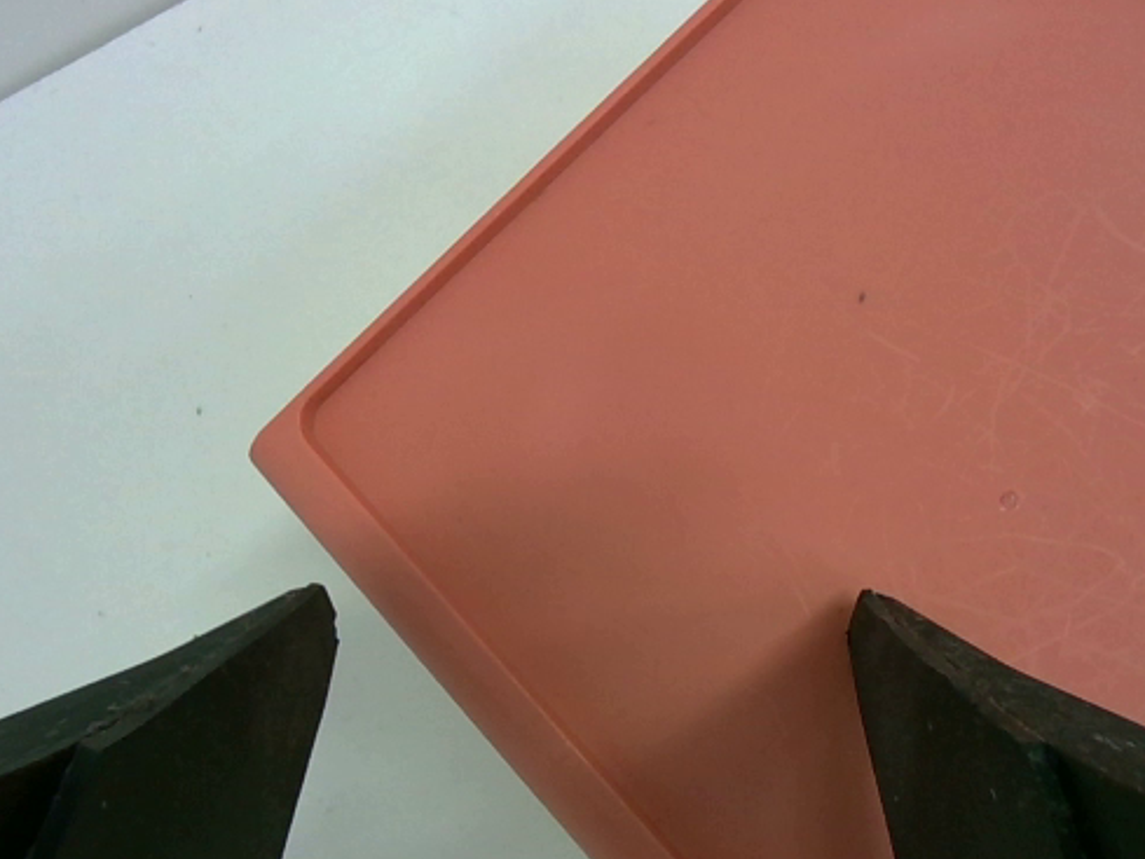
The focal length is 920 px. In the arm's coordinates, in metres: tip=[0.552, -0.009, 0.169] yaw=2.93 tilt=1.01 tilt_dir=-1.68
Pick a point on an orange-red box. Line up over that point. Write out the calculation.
Orange-red box: pixel (928, 403)
Where the gripper would land: (594, 611)
Error right in the image ≈ 0.055 m
Error up in the image ≈ 0.033 m
Image right, in the arm's axes = (cos(yaw), sin(yaw)) = (cos(2.93), sin(2.93)) = (-0.978, 0.210)
Image up, in the arm's axes = (-sin(yaw), cos(yaw)) = (-0.210, -0.978)
Move = error right × image right + error up × image up = 0.055 × (-0.978, 0.210) + 0.033 × (-0.210, -0.978) = (-0.061, -0.021) m
Goal = tip + move = (0.552, -0.009) + (-0.061, -0.021) = (0.491, -0.030) m
Distance to move = √((-0.061)² + (-0.021)²) = 0.065 m
Already lined up (within 0.02 m)? 0.065 ≥ 0.02, so no
